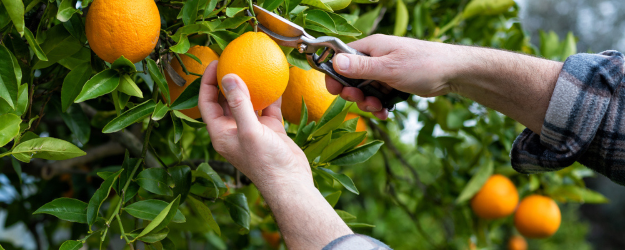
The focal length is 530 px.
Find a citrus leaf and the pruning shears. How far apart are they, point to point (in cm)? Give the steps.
Citrus leaf: pixel (46, 150), depth ~ 54.6 cm
Pruning shears: pixel (325, 59), depth ~ 65.6 cm
Offset in the image plane ~ 31.0 cm
Depth offset = 65.6 - 54.6 = 11.0 cm
Total distance = sqrt(offset in the image plane**2 + depth offset**2) = sqrt(31.0**2 + 11.0**2) = 32.9 cm
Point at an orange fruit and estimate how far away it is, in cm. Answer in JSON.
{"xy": [256, 67], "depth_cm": 54.3}
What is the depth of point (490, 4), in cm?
96.3
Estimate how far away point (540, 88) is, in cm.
73.0
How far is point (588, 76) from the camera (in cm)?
69.6
